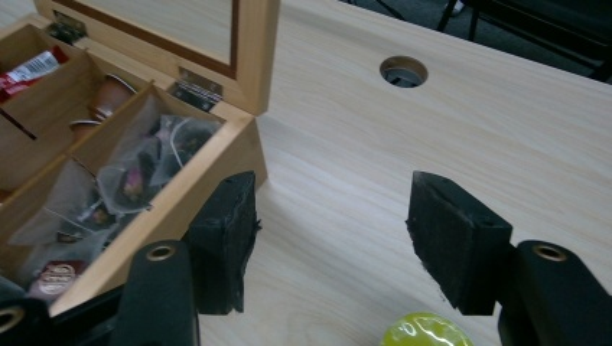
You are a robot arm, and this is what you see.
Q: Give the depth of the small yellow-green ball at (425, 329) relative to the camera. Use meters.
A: Around 0.167 m
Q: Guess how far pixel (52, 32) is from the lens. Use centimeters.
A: Around 25.0 cm
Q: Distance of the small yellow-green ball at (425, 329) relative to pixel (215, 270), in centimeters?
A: Around 14.2 cm
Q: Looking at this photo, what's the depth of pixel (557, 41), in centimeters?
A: Around 76.3 cm
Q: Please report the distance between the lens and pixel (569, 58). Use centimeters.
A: Around 119.1 cm
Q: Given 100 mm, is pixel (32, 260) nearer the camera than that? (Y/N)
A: N
